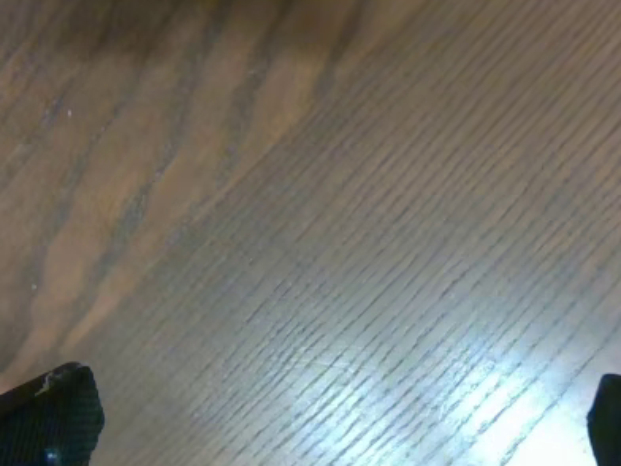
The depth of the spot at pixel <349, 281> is 7.9 in.
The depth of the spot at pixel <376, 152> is 7.5 in.
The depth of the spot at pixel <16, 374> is 8.5 in.
